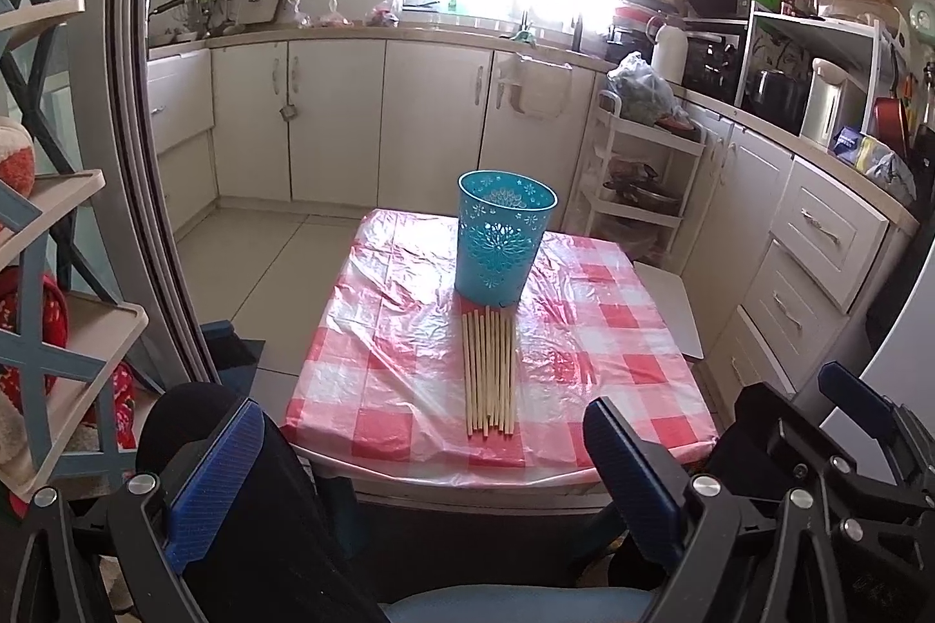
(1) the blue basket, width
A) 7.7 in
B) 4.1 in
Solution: B) 4.1 in
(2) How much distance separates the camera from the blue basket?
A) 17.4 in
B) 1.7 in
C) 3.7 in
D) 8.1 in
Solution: A) 17.4 in
